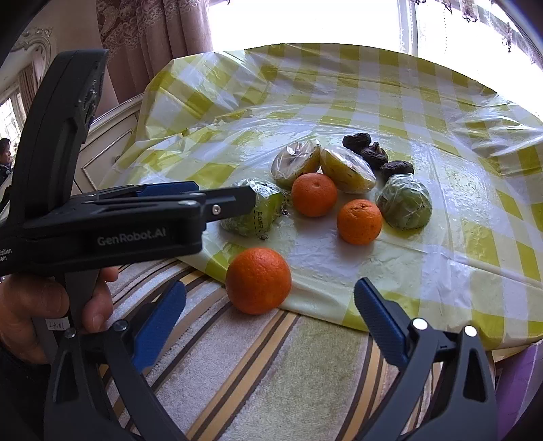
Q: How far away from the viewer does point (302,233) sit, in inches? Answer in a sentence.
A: The distance between the lens and point (302,233) is 7.2 in.
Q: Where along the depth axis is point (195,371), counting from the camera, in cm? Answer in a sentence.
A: Point (195,371) appears at a camera distance of 10.4 cm.
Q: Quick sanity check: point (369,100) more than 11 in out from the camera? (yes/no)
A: yes
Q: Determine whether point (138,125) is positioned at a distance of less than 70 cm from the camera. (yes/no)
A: yes
